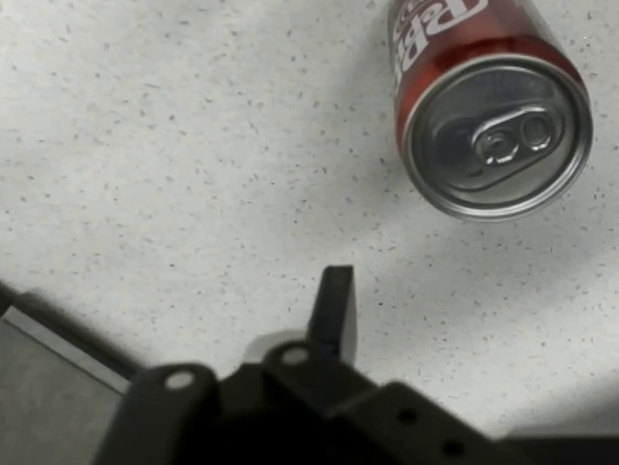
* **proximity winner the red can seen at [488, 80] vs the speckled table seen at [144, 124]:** the red can
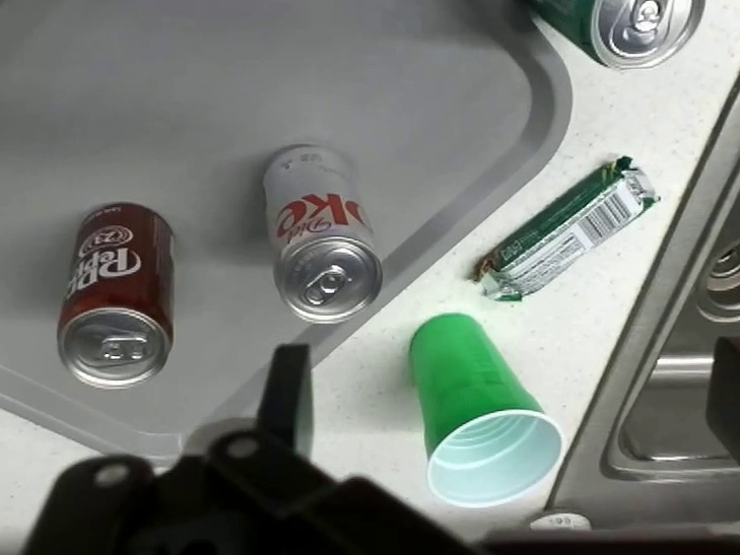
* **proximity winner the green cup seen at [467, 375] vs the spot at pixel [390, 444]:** the green cup seen at [467, 375]
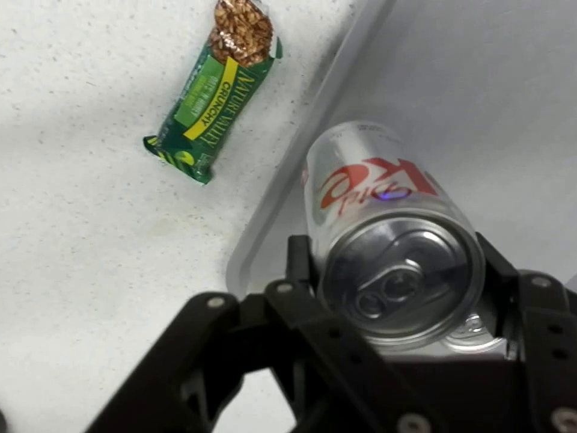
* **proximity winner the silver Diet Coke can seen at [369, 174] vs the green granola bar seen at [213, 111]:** the silver Diet Coke can
